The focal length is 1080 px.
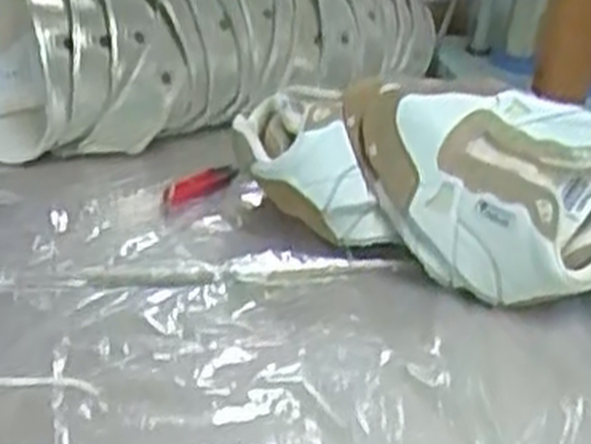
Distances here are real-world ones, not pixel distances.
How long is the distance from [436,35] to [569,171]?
18.07 inches

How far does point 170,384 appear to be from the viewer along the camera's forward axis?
2.362 feet

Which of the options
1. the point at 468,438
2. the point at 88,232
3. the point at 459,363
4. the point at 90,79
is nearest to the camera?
the point at 468,438

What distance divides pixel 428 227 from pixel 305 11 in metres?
0.372

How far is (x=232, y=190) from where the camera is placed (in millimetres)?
961

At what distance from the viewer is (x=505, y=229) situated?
811 mm

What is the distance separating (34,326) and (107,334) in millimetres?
53

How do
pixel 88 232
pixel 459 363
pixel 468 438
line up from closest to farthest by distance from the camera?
pixel 468 438 < pixel 459 363 < pixel 88 232

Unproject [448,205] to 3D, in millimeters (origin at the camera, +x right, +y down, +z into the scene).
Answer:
(116, -12, 827)

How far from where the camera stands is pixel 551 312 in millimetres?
821

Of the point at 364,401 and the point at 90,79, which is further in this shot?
the point at 90,79

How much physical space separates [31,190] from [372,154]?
0.983 feet

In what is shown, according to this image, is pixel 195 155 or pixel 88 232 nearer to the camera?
pixel 88 232

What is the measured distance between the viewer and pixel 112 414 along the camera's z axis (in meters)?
0.684

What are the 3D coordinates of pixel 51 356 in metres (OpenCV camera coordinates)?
(-0.167, 0.092, 0.731)

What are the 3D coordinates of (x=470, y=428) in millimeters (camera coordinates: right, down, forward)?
(113, 134, 694)

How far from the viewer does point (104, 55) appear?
973 mm

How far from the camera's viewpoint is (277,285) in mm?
841

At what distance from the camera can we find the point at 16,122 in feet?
3.242

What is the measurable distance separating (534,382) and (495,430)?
0.068 m

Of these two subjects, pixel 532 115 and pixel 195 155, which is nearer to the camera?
pixel 532 115

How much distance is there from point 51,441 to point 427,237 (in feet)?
1.074

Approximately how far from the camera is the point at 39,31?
958mm
